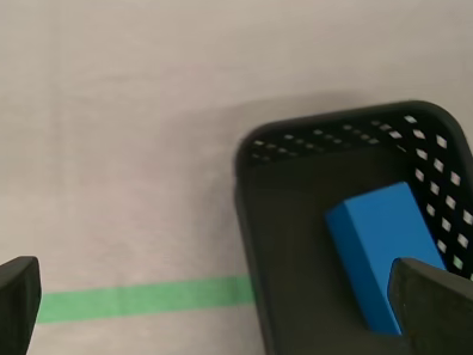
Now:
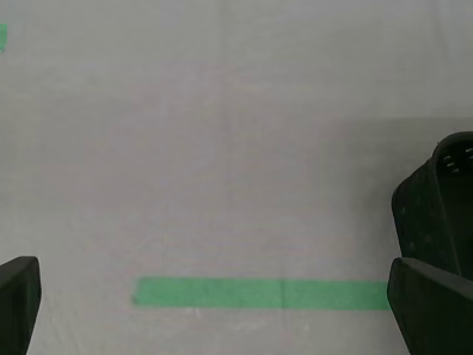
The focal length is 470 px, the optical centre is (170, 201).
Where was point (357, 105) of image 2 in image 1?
[197, 95]
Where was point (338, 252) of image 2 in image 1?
[176, 252]
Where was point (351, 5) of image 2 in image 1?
out of view
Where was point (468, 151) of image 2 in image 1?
[288, 138]
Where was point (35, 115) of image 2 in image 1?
out of view
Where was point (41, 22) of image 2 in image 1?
out of view
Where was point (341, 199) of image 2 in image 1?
[179, 197]
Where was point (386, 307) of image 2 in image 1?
[225, 302]
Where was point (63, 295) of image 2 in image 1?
out of view
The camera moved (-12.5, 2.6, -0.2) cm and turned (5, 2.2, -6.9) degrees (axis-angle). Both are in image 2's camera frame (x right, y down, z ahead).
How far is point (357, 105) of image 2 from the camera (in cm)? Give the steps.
Same point in image 1: (197, 95)
Lens distortion: small
With the camera's turn undone = (197, 95) rotated by (-5, -2.2, 6.9) degrees = (189, 140)
Parallax in x = 189 − 357 = -168 px
Pixels from centre = 189 − 170 = 19 px
Depth = (focal length × move right − pixels from centre × move ahead) / parallax = (470 × (-12.5) − 19 × (-0.2)) / (-168) = (-5875 − (-3.8)) / (-168) = -5871.2 / (-168) = 34.9 cm
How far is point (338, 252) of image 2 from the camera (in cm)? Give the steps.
Same point in image 1: (176, 252)
Lens distortion: small
With the camera's turn undone = (176, 252) rotated by (-5, -2.2, 6.9) degrees = (149, 293)
Parallax in x = 149 − 338 = -189 px
Pixels from centre = 149 − 170 = -21 px
Depth = (focal length × move right − pixels from centre × move ahead) / parallax = (470 × (-12.5) − (-21) × (-0.2)) / (-189) = (-5875 − 4.2) / (-189) = -5879.2 / (-189) = 31.1 cm
